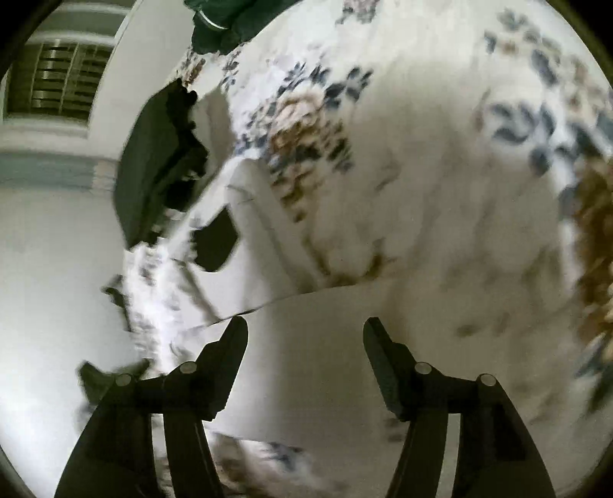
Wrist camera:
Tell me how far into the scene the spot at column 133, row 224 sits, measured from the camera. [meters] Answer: 0.363 meters
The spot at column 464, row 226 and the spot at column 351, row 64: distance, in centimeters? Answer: 22.0 centimeters
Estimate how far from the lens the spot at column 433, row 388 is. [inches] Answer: 2.4 inches
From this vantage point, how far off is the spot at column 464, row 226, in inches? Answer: 5.6 inches
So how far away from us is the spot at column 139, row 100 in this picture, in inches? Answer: 39.8 inches
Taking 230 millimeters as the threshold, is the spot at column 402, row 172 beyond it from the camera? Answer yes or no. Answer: no
